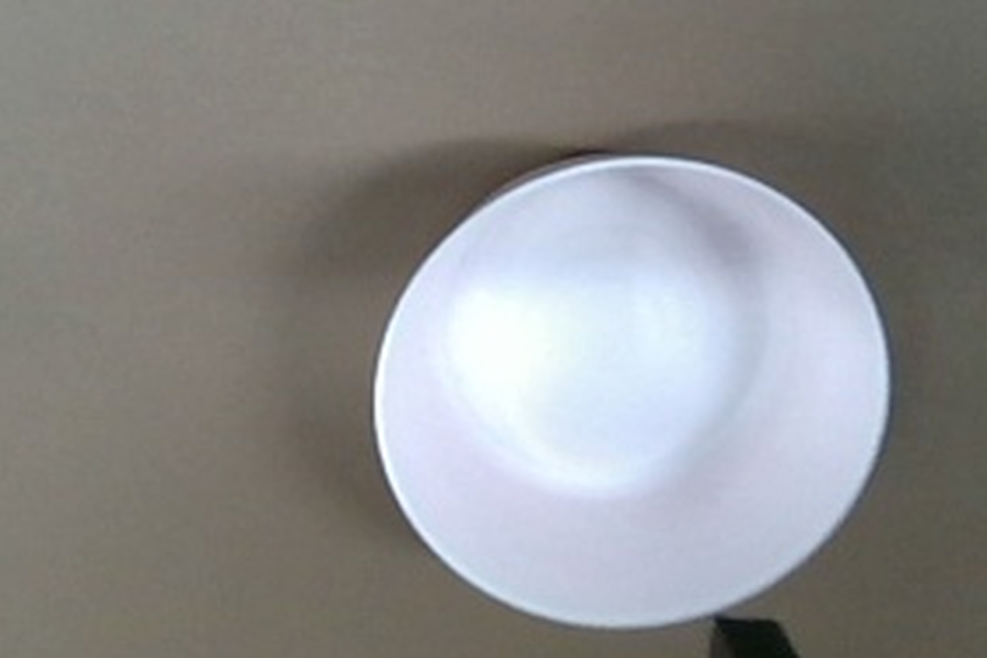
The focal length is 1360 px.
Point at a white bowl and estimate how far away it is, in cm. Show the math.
Position in the image: (638, 365)
Edges: (376, 390), (887, 390)
Apparent size = 887 - 376 = 511 px
Actual size ≈ 12.2 cm
Distance = focal length · actual size / apparent size = 1360 · 12.2 / 511 = 32.5 cm
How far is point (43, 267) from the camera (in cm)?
35.0
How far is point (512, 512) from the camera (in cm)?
34.9
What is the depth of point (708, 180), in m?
0.326
